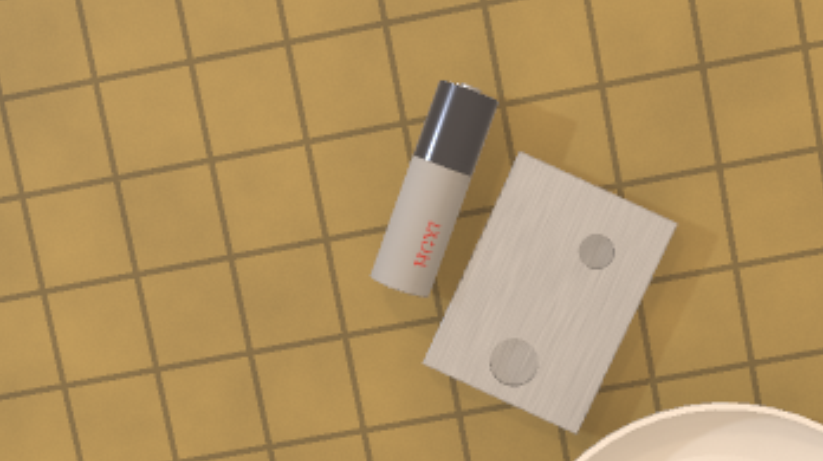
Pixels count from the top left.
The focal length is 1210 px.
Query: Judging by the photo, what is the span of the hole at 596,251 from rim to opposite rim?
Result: 1.2 cm
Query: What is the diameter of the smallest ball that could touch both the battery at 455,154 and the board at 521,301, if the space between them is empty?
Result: 0.8 cm
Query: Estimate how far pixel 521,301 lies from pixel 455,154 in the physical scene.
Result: 5.5 cm
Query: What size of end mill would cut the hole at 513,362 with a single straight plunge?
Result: 1.7 cm
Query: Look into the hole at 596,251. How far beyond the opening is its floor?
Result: 0.4 cm
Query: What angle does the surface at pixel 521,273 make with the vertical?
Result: 90 deg
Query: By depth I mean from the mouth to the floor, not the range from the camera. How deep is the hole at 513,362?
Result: 0.4 cm
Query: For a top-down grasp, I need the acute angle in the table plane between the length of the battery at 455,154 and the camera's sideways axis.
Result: 70 deg
